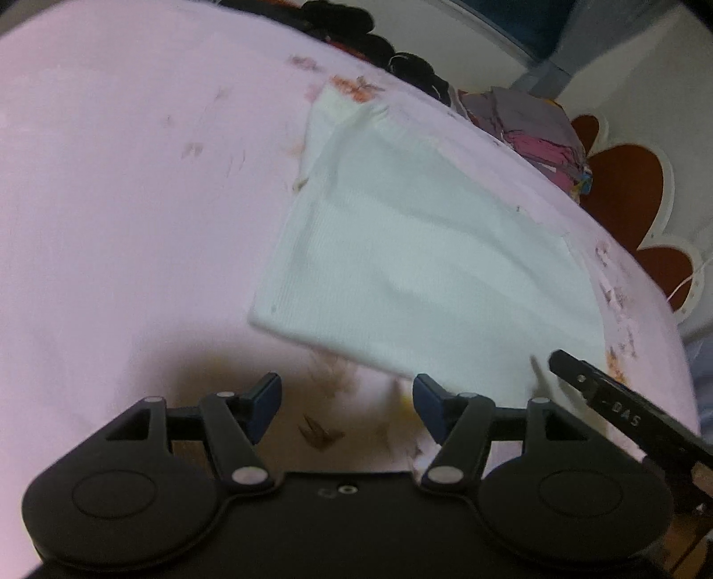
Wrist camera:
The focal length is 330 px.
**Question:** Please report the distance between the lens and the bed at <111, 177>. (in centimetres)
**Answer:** 15.4

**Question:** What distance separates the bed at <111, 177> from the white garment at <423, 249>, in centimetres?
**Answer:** 22.4

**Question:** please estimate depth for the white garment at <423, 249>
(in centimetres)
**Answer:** 24.4

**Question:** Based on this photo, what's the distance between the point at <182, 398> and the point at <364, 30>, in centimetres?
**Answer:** 145.3

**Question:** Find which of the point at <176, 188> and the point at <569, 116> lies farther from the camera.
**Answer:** point at <569, 116>

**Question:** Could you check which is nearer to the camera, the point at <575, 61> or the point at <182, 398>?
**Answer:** point at <182, 398>

